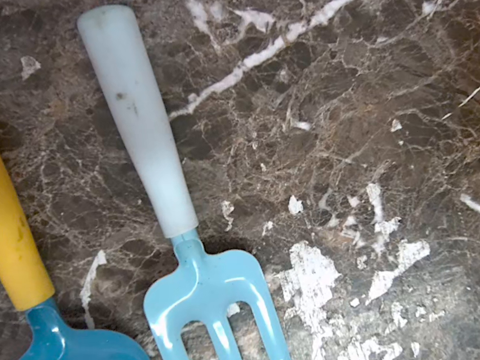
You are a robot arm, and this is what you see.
> i need the depth for the light blue hand rake at pixel (216, 281)
Approximately 206 mm.
> What does the handle at pixel (110, 31) measure across?
Approximately 22 mm.
